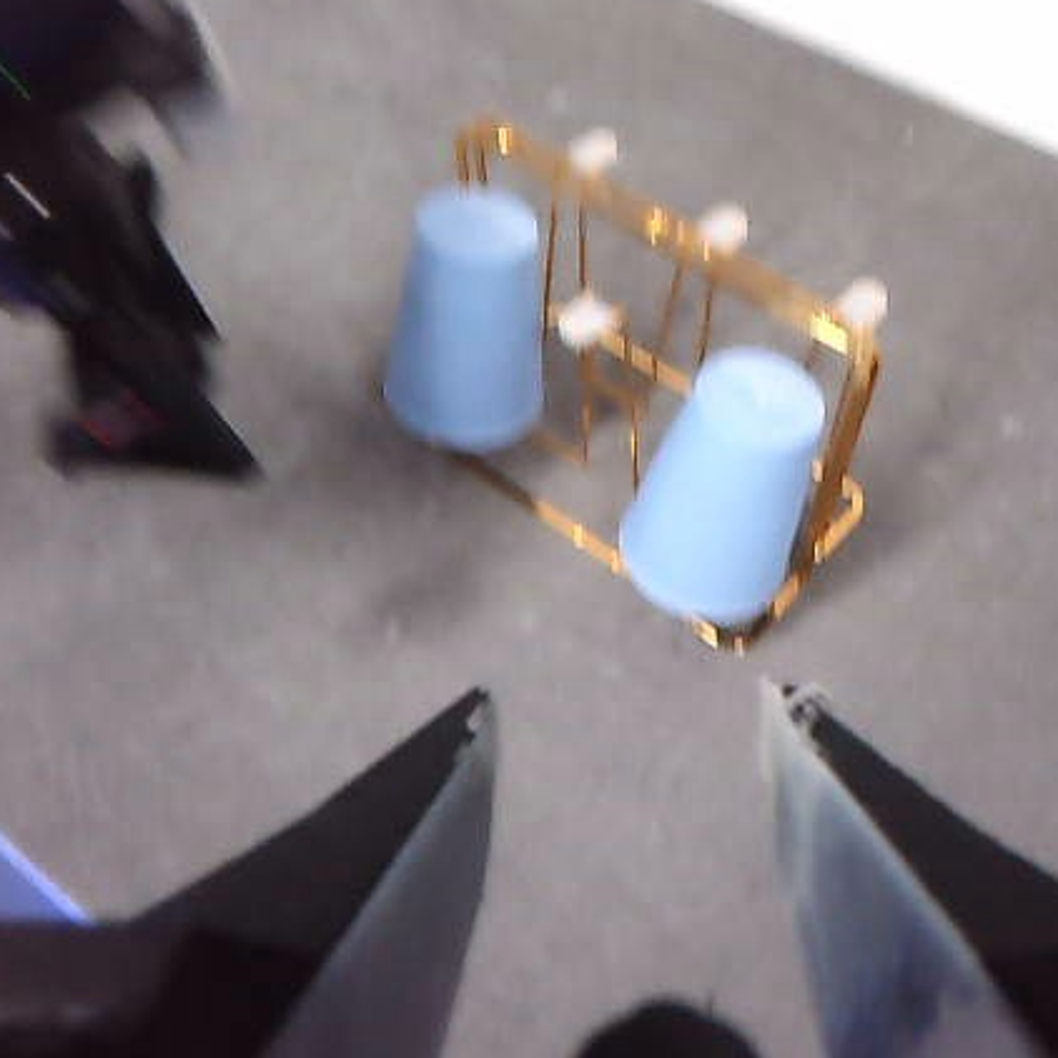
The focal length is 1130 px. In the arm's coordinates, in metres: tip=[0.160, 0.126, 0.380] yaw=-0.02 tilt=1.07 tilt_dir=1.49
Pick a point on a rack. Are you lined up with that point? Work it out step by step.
Rack: pixel (846, 402)
Where the gripper would land if lowered vertically: below the picture
Gap right in the picture ≈ 0.113 m
Gap up in the picture ≈ 0.291 m
Picture right, in the arm's axes = (cos(yaw), sin(yaw)) = (cos(-0.02), sin(-0.02)) = (1.000, -0.020)
Picture up, in the arm's axes = (-sin(yaw), cos(yaw)) = (0.020, 1.000)
Move = gap right × picture right + gap up × picture up = 0.113 × (1.000, -0.020) + 0.291 × (0.020, 1.000) = (0.119, 0.289) m
Goal = tip + move = (0.160, 0.126) + (0.119, 0.289) = (0.279, 0.415) m
Length of the move = √(0.119² + 0.289²) = 0.313 m
Lined up (within 0.02 m)? 0.313 ≥ 0.02, so no
